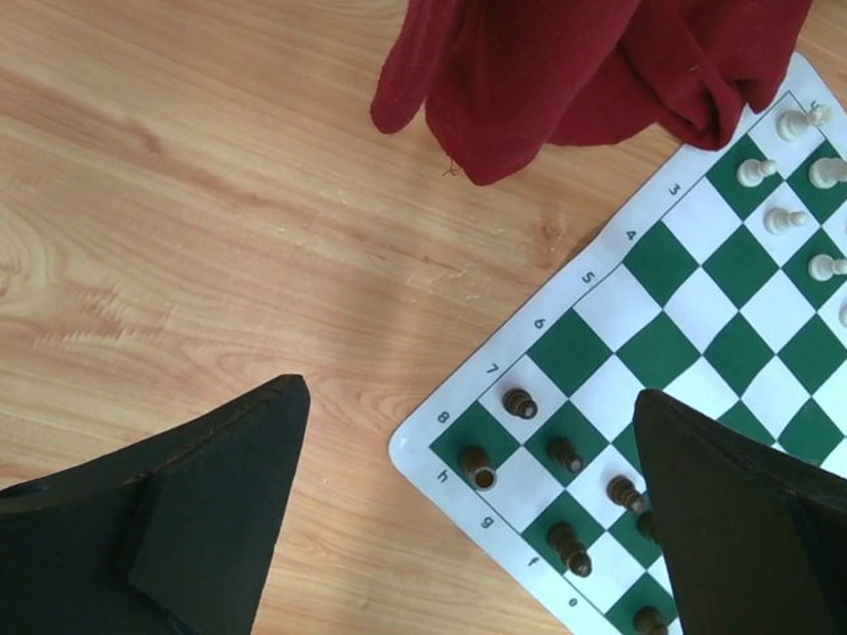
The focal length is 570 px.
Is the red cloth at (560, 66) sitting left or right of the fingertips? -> Relative to my fingers, the red cloth at (560, 66) is on my right.
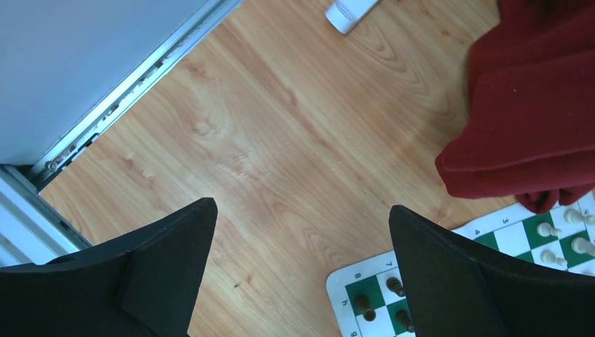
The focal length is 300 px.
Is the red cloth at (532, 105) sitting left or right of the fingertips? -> Relative to my fingers, the red cloth at (532, 105) is on my right.
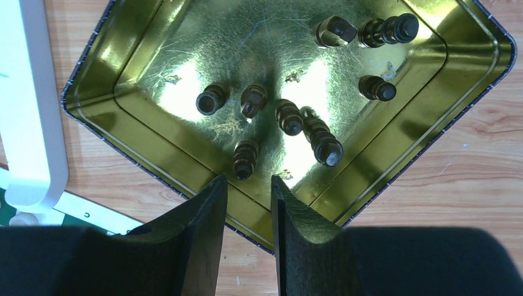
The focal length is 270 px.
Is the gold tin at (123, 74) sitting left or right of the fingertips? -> Relative to my fingers, the gold tin at (123, 74) is on my left.
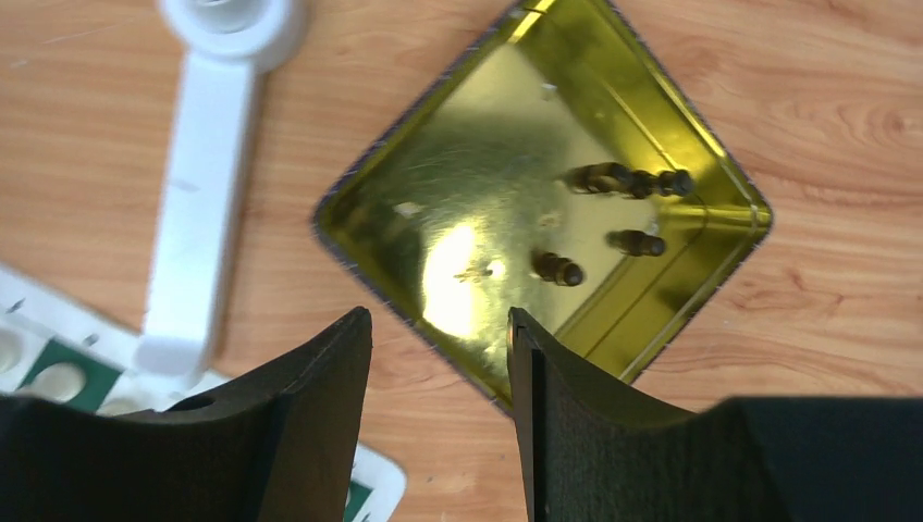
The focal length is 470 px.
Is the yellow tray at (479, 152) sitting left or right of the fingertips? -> Relative to my fingers, the yellow tray at (479, 152) is on my right.
